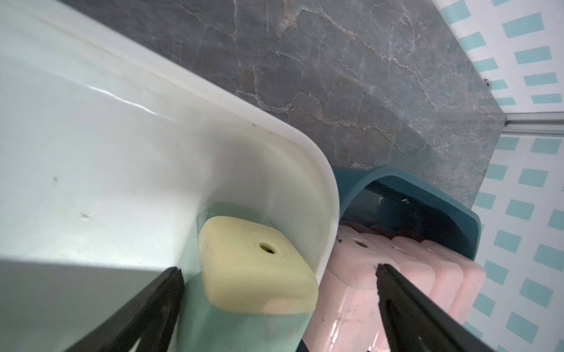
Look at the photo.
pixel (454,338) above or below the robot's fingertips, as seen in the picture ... Below
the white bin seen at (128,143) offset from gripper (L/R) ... Left 3.5 inches
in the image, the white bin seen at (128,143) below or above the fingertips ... Above
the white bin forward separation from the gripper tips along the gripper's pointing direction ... 1.9 inches
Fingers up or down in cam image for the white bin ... Up
